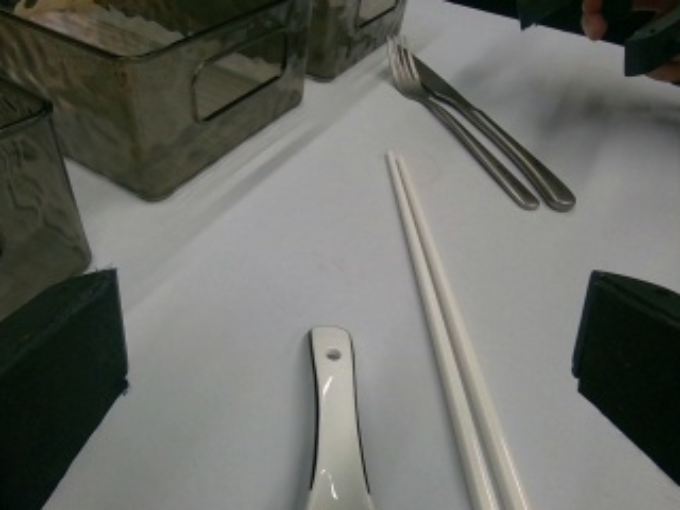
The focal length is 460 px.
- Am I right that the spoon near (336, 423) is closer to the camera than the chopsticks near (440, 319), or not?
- Yes.
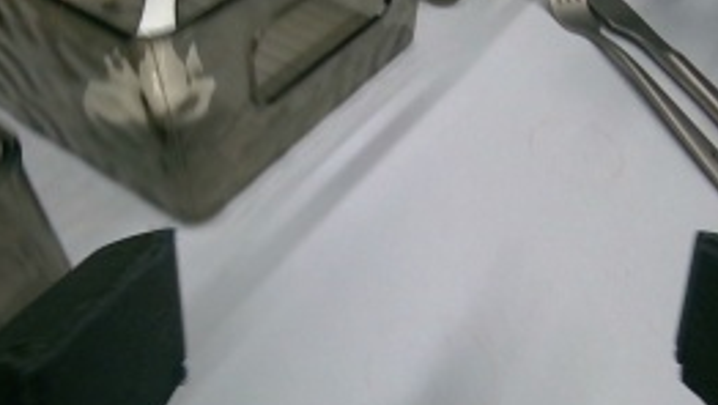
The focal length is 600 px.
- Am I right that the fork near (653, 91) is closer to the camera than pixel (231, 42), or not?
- No.
